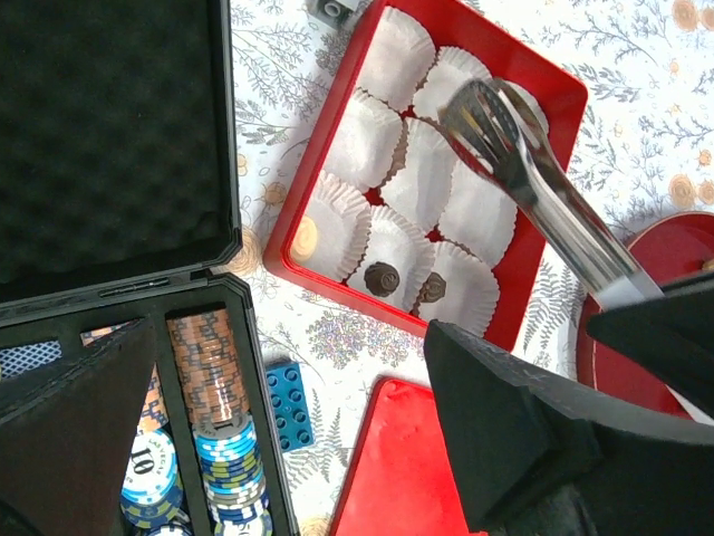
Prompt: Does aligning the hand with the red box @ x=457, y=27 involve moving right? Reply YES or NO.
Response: YES

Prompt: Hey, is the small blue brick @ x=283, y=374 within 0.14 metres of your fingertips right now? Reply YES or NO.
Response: NO

